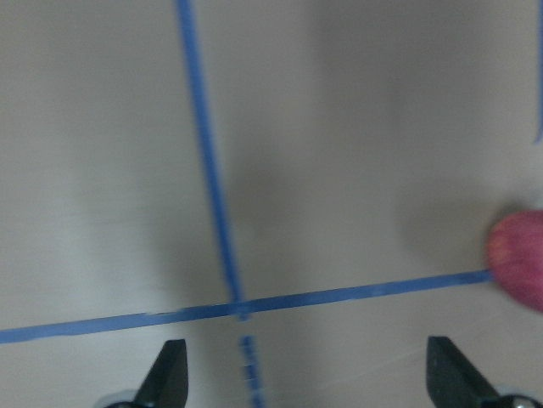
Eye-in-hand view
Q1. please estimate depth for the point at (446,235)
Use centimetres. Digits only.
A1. 28.9

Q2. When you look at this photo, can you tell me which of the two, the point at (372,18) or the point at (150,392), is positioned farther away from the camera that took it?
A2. point at (372,18)

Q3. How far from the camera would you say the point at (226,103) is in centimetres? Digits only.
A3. 24.4

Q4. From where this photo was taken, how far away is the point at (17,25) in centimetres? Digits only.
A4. 21.8

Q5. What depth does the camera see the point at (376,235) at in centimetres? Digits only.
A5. 28.0

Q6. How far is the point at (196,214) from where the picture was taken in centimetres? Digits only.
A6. 25.7

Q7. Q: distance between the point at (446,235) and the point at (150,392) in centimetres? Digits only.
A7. 24.0

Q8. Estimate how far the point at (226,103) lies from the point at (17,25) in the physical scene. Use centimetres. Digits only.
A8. 12.1

